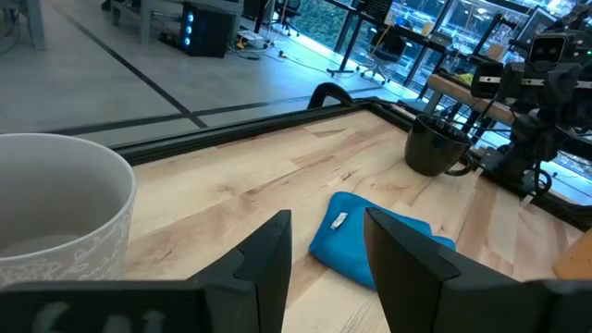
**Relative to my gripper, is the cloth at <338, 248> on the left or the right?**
right

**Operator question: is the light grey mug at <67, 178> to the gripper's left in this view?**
yes

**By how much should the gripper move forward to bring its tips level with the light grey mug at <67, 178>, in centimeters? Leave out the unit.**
9.4

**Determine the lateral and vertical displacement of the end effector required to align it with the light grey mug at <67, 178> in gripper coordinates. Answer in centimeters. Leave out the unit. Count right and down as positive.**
[-17.2, 2.1]

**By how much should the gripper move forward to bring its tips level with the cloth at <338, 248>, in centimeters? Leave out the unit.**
17.0

